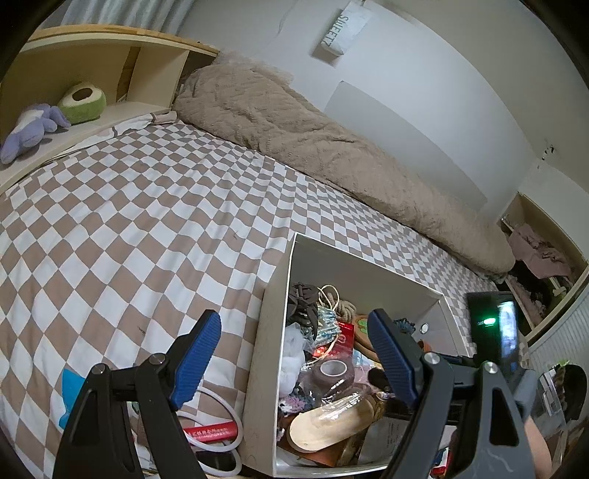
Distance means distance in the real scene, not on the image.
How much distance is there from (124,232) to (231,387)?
264 millimetres

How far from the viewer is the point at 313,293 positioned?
0.885 ft

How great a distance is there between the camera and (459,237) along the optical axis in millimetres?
833

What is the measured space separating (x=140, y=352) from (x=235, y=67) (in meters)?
0.916

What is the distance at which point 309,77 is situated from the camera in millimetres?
804

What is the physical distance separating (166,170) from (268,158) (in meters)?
0.394

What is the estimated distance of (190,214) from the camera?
0.371m

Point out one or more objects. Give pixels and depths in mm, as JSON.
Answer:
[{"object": "checked bedspread", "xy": [129, 220], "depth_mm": 289}, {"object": "red tube", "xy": [209, 433], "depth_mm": 155}]

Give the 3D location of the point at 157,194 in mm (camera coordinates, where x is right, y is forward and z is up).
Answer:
(-252, 359, 108)

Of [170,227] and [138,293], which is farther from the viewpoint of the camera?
[170,227]

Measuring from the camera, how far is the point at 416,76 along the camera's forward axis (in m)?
0.711

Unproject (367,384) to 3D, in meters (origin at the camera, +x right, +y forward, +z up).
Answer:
(0.090, 0.225, -0.158)

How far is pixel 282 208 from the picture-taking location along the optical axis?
523 mm

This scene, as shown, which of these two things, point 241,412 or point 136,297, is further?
point 136,297

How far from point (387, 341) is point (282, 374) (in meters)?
0.144

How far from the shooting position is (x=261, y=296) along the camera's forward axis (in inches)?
12.95

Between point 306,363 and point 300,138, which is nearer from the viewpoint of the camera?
point 306,363

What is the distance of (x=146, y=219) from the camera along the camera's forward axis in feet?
1.020
